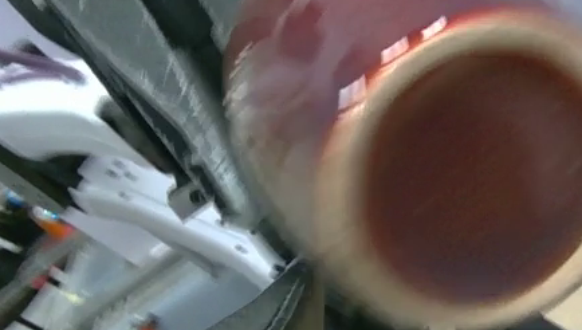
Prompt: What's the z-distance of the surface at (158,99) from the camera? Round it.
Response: The camera is 15 centimetres from the surface at (158,99).

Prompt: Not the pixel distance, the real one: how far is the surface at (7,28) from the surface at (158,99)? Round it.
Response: It comes to 62 centimetres.

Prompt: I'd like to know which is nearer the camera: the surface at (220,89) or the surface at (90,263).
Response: Closer: the surface at (220,89)

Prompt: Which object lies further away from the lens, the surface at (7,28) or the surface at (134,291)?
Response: The surface at (134,291) is deeper.

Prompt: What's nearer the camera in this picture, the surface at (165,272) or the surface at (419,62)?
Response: The surface at (419,62), by the look of it.

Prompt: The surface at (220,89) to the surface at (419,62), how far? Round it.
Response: Around 9 centimetres.

